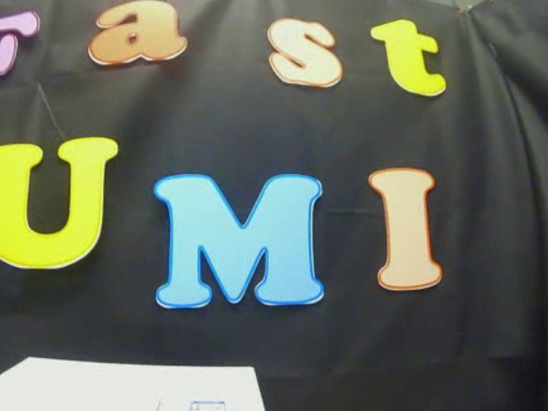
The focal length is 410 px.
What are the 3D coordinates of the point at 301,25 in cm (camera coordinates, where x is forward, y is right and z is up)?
(95.8, 10.3, 53.0)

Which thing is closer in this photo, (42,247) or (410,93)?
(42,247)

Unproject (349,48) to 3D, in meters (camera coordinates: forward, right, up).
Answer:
(0.955, 0.216, 0.456)

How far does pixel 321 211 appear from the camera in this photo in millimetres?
833

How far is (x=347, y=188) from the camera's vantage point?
85.3 centimetres

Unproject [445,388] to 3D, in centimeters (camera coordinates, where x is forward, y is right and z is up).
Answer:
(77.5, 42.3, -43.5)

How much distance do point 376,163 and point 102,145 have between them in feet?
1.935

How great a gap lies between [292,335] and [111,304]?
37.3 centimetres

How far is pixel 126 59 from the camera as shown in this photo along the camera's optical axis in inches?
33.48

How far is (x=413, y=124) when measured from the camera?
91.8 cm

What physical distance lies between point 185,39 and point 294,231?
572 millimetres

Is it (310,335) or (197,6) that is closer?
(310,335)

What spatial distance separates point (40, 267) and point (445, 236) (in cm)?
87.9

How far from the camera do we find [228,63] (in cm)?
88.8

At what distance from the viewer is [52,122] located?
0.787 meters

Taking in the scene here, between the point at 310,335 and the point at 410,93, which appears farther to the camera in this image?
the point at 410,93

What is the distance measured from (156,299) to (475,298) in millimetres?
712

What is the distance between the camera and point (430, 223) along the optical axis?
86.0 centimetres

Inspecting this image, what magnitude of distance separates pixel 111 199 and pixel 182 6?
24.12 inches

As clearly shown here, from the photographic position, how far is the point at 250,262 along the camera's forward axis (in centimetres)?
78.7

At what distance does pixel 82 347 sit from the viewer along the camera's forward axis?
0.696m
